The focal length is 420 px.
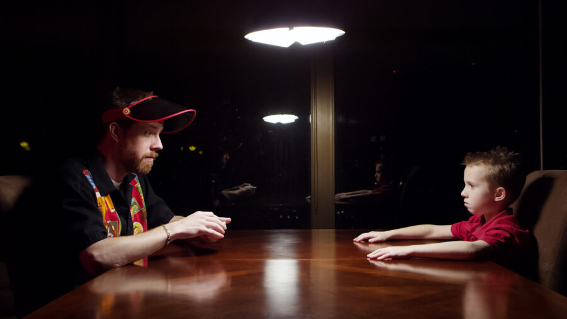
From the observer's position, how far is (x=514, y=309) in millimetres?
840

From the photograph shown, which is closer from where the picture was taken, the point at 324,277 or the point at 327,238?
the point at 324,277

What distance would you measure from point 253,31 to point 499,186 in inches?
41.6

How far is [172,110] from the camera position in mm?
1658

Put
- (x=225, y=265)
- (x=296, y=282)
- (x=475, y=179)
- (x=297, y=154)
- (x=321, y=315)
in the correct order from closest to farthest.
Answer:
1. (x=321, y=315)
2. (x=296, y=282)
3. (x=225, y=265)
4. (x=475, y=179)
5. (x=297, y=154)

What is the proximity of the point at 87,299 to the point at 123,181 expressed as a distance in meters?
0.88

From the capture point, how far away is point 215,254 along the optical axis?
4.75 ft

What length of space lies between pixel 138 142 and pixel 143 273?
667mm

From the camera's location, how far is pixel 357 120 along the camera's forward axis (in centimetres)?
301

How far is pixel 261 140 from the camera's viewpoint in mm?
3104

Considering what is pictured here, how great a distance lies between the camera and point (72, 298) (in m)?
0.93

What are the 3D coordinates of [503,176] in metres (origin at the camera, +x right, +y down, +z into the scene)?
(0.81, 0.06, 1.55)

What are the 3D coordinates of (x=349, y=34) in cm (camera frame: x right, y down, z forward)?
(46, -86, 292)

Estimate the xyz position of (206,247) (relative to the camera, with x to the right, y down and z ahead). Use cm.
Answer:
(-29, 33, 159)

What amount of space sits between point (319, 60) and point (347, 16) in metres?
0.41

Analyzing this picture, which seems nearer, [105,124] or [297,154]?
[105,124]

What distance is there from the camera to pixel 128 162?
1.67 m

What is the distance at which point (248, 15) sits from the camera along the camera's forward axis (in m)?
2.91

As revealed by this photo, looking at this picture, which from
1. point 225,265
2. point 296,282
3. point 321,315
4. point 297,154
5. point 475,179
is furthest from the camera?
point 297,154

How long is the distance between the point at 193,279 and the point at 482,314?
0.68 m

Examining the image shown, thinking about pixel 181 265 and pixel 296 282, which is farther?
pixel 181 265

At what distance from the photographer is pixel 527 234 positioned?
4.80ft

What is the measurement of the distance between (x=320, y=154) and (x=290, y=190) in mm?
458
